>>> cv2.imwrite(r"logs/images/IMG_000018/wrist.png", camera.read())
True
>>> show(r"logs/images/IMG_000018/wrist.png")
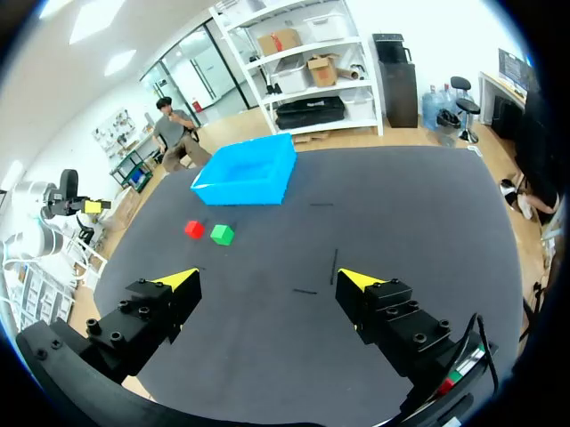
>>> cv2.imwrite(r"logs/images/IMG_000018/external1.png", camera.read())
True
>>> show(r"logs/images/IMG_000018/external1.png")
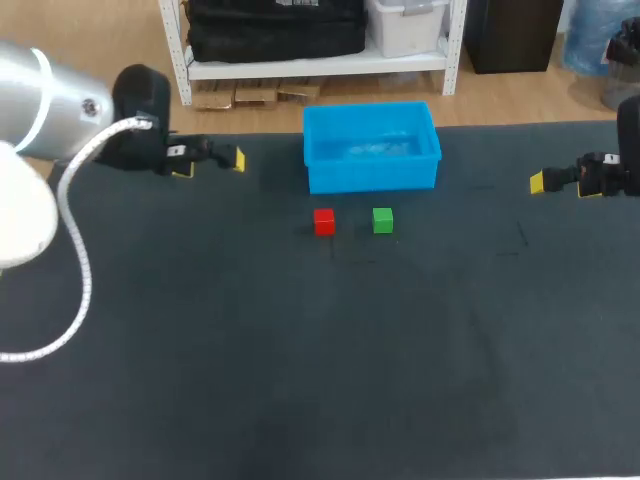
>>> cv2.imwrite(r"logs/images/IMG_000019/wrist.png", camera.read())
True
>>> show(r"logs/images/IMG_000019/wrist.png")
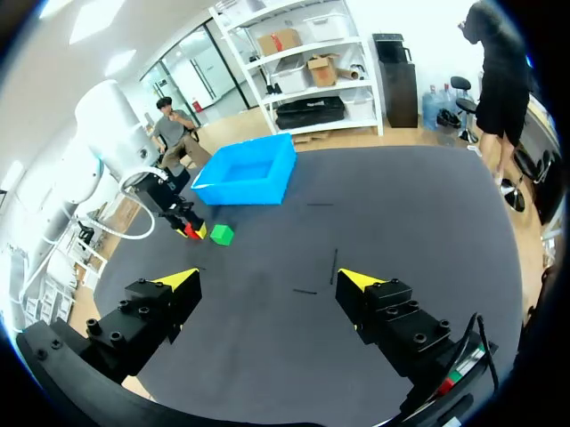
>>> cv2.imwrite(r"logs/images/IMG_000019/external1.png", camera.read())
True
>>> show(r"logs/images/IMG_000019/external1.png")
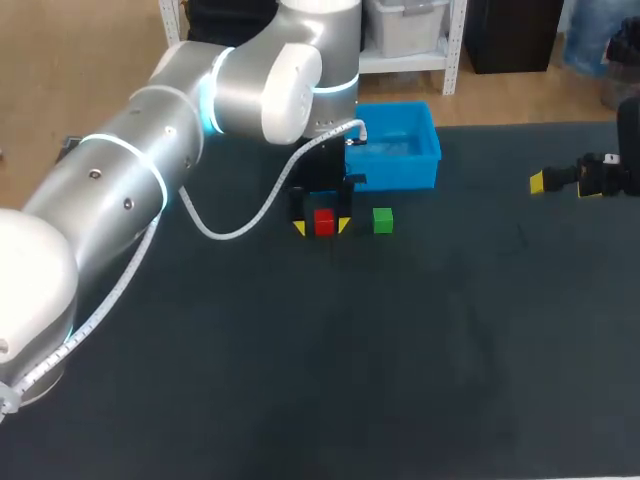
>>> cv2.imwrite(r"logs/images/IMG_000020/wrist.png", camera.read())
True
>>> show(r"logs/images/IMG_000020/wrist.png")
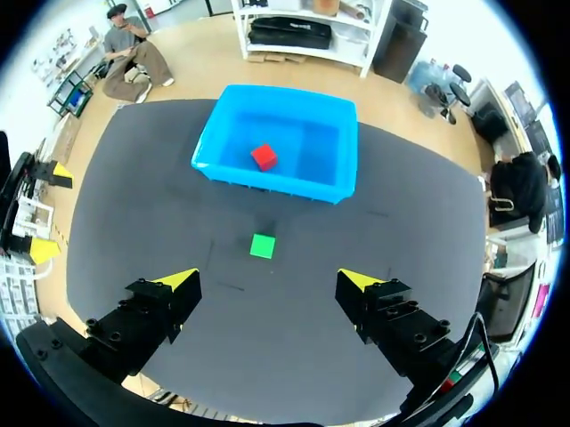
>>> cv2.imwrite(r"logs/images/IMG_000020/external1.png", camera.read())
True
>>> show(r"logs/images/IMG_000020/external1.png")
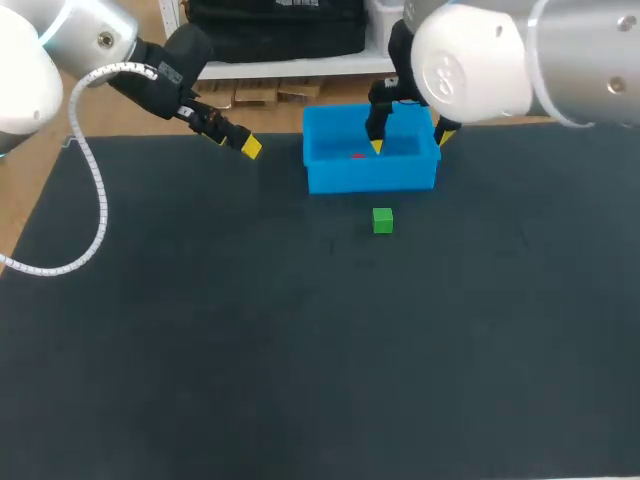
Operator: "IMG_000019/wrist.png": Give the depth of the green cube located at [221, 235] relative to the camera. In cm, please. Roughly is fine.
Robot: The camera's distance to the green cube located at [221, 235] comes out to 35 centimetres.
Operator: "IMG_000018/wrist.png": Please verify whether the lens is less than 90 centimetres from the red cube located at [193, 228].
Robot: Yes
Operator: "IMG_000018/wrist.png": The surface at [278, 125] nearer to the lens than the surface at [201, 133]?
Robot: Yes
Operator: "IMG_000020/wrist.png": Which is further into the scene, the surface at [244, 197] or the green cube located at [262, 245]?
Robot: Seen from the camera, of the surface at [244, 197] and the green cube located at [262, 245] the further one is the surface at [244, 197].
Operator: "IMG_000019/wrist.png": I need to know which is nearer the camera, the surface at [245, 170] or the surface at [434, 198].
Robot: Of the surface at [245, 170] and the surface at [434, 198], the camera is closer to the surface at [434, 198].
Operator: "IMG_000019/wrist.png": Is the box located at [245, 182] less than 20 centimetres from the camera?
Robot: No
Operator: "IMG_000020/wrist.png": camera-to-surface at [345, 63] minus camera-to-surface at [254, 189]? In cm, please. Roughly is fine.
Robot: Taking the surface at [254, 189] as the reference, the surface at [345, 63] is farther away by 100 centimetres.
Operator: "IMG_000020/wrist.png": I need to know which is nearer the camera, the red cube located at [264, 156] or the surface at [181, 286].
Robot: In the depth comparison of the red cube located at [264, 156] and the surface at [181, 286], the closer one is the surface at [181, 286].
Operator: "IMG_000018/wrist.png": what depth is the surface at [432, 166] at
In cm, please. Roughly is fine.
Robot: The scene depth at the surface at [432, 166] is 29 centimetres.
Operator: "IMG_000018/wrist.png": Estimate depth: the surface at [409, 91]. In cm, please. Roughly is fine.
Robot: Seen from the camera, the surface at [409, 91] lies at a depth of 114 centimetres.
